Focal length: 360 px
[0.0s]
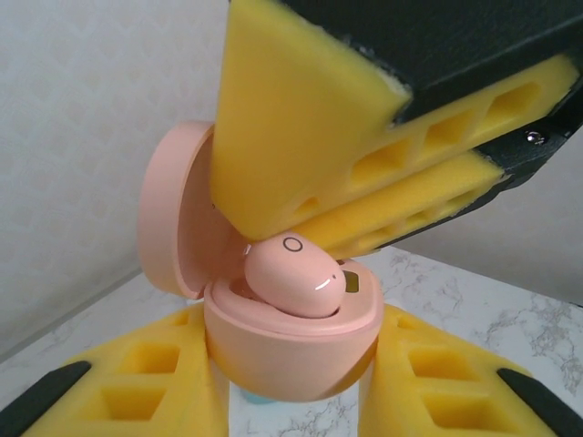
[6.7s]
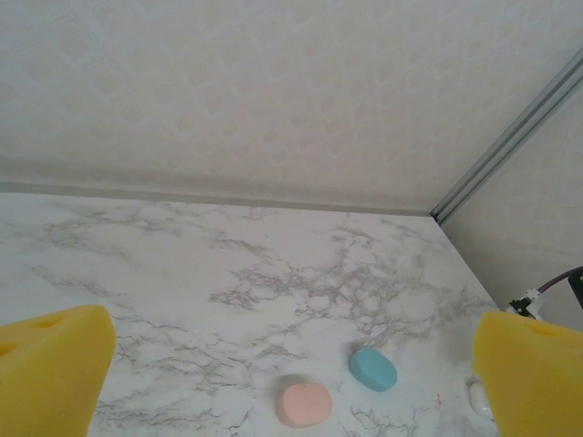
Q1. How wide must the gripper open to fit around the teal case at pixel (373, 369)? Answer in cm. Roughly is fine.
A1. 6

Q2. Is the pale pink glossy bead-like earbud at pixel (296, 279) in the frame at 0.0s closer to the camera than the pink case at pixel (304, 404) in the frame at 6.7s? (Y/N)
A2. Y

